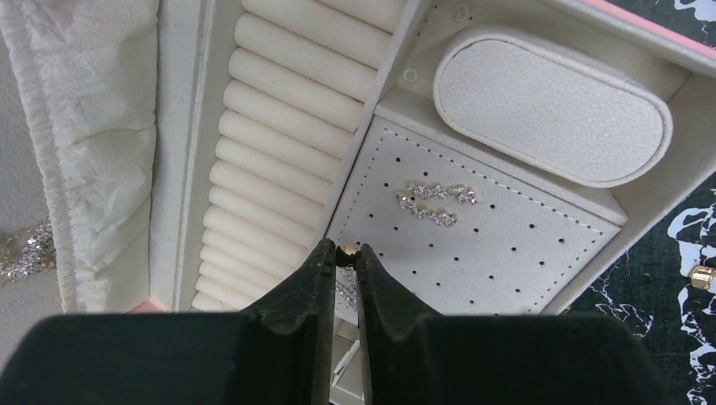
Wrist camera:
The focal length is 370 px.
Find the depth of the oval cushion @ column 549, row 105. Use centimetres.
10.9 centimetres.

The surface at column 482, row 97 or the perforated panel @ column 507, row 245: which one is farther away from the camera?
The perforated panel @ column 507, row 245.

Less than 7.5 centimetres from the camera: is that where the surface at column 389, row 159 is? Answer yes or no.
No.

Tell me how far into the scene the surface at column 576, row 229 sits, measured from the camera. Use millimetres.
132 millimetres.

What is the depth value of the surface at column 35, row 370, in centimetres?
3.0 centimetres.

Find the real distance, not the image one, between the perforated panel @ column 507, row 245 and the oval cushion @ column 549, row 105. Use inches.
2.2 inches.

